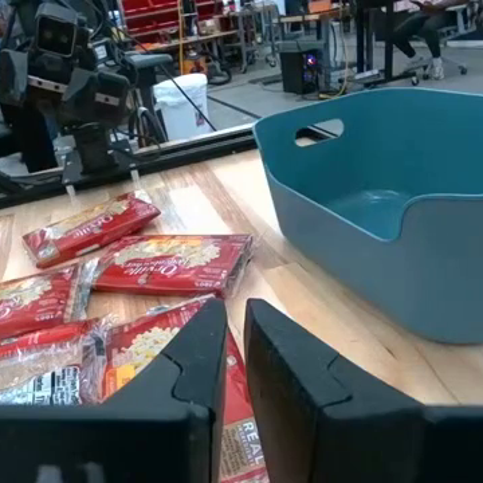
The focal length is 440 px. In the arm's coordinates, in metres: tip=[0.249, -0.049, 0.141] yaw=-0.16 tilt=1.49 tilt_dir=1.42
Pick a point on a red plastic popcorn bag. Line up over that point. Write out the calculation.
Red plastic popcorn bag: at (116, 219)
Spot straight below the gripper: below the image
Error right in the image ≈ -0.127 m
Error up in the image ≈ 0.413 m
Image right, in the arm's axes = (cos(yaw), sin(yaw)) = (cos(-0.16), sin(-0.16)) = (0.987, -0.159)
Image up, in the arm's axes = (-sin(yaw), cos(yaw)) = (0.159, 0.987)
Move = error right × image right + error up × image up = -0.127 × (0.987, -0.159) + 0.413 × (0.159, 0.987) = (-0.060, 0.428) m
New position = tip + move = (0.249, -0.049) + (-0.060, 0.428) = (0.189, 0.379) m
Distance to move = √((-0.060)² + 0.428²) = 0.432 m
Lined up before moving (within 0.02 m)? 0.432 ≥ 0.02, so no
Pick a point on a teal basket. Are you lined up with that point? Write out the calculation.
Teal basket: at (450, 205)
Spot straight below the gripper: below the image
Error right in the image ≈ 0.123 m
Error up in the image ≈ 0.128 m
Image right, in the arm's axes = (cos(yaw), sin(yaw)) = (cos(-0.16), sin(-0.16)) = (0.987, -0.159)
Image up, in the arm's axes = (-sin(yaw), cos(yaw)) = (0.159, 0.987)
Move = error right × image right + error up × image up = 0.123 × (0.987, -0.159) + 0.128 × (0.159, 0.987) = (0.142, 0.107) m
New position = tip + move = (0.249, -0.049) + (0.142, 0.107) = (0.391, 0.058) m
Distance to move = √(0.142² + 0.107²) = 0.178 m
Lined up (within 0.02 m)? 0.178 ≥ 0.02, so no
